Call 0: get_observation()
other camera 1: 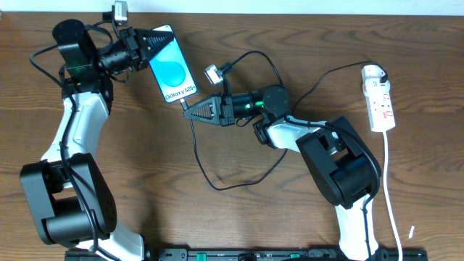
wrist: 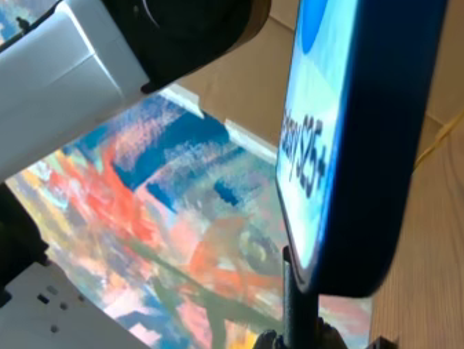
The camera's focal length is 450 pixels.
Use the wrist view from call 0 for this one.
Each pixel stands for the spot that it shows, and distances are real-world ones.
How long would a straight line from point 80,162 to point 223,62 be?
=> 16.7 in
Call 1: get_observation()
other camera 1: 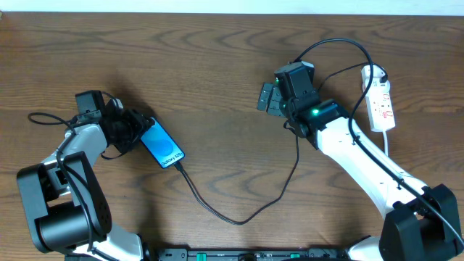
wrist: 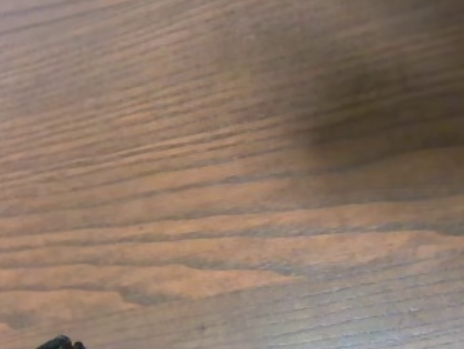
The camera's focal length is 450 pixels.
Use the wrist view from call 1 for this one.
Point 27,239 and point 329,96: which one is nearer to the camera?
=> Point 329,96
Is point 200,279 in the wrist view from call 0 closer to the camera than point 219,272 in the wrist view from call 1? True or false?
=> False
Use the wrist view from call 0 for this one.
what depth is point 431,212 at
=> 23.6 in
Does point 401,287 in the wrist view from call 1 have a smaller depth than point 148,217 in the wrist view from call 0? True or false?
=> True
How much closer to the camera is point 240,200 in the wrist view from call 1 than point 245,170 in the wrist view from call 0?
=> 25.1 in
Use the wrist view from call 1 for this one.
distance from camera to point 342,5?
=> 9.8 in
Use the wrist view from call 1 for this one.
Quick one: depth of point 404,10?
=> 9.3 in
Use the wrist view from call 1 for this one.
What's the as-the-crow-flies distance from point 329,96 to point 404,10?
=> 2.4 in
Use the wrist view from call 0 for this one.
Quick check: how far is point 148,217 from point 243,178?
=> 10.5 in
